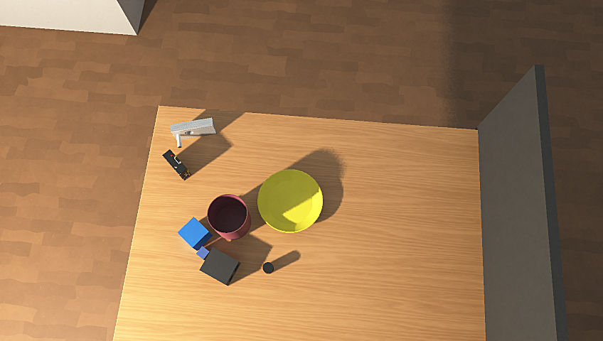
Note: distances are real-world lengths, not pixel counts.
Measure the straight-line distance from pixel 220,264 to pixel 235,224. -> about 11.5 cm
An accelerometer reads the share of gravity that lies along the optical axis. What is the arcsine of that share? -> about 72°
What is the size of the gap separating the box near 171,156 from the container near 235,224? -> about 12.4 cm
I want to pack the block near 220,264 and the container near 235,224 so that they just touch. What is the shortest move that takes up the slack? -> about 3.4 cm
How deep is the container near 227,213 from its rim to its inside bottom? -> about 9.9 cm
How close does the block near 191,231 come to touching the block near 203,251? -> about 0.6 cm
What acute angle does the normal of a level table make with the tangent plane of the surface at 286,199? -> about 90°
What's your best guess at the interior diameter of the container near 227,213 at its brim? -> about 9.2 cm
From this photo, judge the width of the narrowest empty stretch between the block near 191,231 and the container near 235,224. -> about 1.4 cm
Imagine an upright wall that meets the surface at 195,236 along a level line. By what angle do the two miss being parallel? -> about 90°
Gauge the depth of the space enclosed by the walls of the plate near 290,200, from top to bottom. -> about 1.8 cm
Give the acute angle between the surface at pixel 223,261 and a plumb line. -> about 90°
